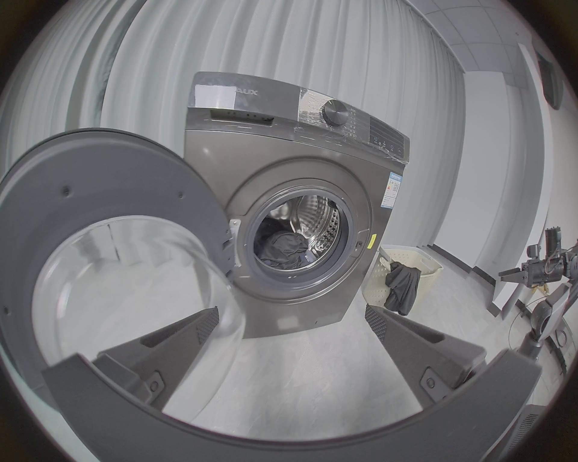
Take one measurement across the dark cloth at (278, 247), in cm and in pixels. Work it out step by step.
True size ≈ 17.2 cm
Edges: (263, 243), (303, 255)
Size in the image = √((303 - 263)² + (255 - 243)²) = 42 px
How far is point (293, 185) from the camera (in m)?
0.349
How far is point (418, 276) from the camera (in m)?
0.567
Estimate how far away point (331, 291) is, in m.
0.543
